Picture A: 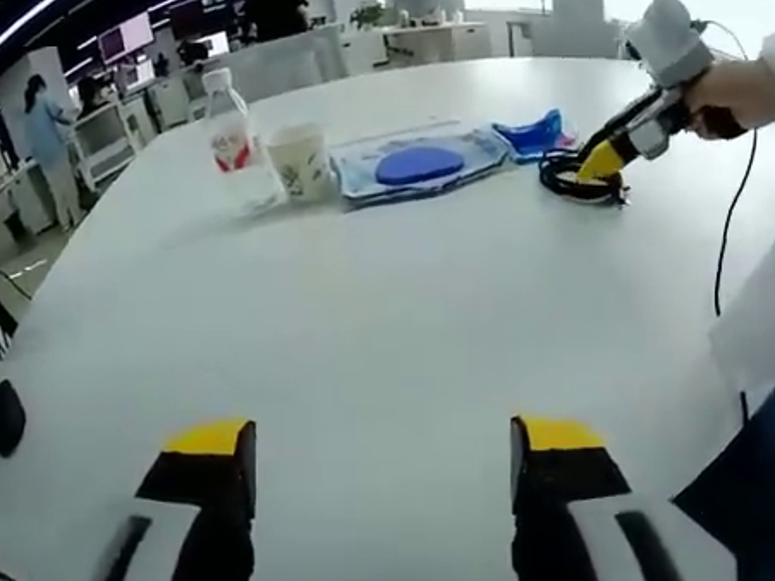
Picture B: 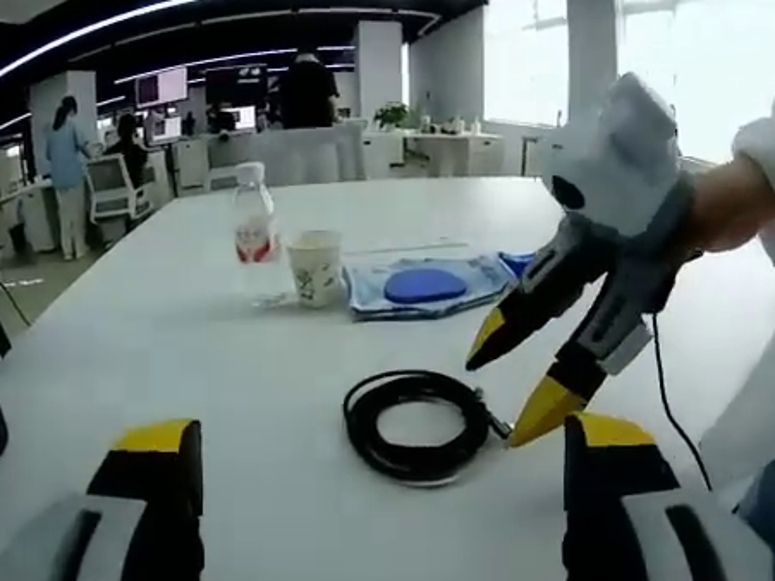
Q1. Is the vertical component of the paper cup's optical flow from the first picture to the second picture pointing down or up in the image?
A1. down

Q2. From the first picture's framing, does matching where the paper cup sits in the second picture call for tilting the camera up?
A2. yes

